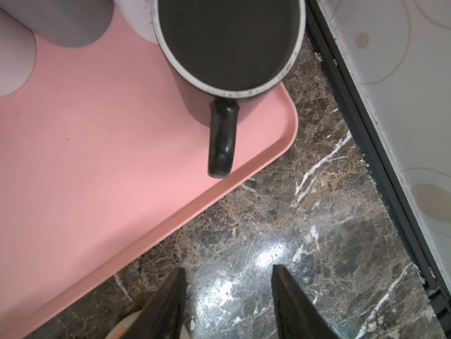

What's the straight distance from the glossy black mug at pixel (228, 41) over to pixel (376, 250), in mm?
263 millimeters or so.

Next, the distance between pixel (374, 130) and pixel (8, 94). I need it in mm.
About 414 millimeters.

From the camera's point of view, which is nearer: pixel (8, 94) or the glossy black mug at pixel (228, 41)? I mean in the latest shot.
The glossy black mug at pixel (228, 41) is in front.

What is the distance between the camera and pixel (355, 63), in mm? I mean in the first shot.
248 millimeters.

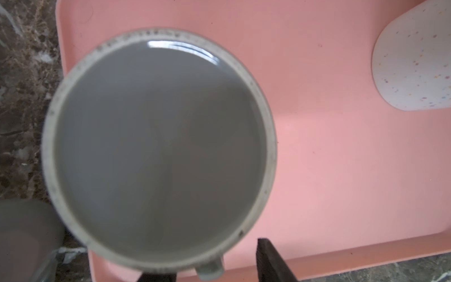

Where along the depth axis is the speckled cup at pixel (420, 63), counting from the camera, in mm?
155 millimeters.

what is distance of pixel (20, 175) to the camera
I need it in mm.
About 156 millimeters from the camera.

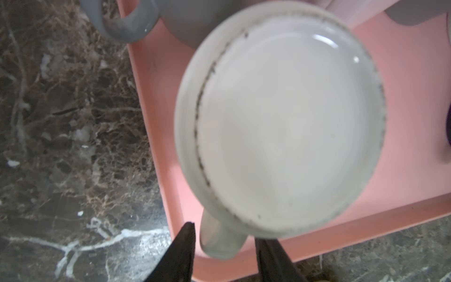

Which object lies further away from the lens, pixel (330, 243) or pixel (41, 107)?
I think pixel (330, 243).

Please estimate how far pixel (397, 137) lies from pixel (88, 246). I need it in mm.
The distance is about 301 millimeters.

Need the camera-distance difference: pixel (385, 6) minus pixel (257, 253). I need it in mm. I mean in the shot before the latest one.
By about 95 millimeters.

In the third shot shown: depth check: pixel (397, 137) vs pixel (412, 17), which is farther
I think pixel (397, 137).

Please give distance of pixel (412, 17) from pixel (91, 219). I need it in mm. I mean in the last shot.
Estimated: 314 millimeters.

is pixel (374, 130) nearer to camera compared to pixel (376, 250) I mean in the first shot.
No.

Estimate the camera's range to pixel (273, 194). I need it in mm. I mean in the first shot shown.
Estimated at 205 millimeters.

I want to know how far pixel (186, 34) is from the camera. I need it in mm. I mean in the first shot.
About 93 millimeters from the camera.

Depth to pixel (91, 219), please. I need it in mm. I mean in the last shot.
I'd estimate 130 millimeters.

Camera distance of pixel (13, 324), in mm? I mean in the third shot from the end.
I'd say 185 millimeters.

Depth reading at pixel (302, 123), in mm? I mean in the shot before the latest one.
I'd estimate 187 millimeters.

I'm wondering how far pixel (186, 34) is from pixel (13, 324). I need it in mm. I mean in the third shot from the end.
Close to 285 millimeters.

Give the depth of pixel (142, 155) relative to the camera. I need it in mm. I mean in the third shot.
It's roughly 129 millimeters from the lens.

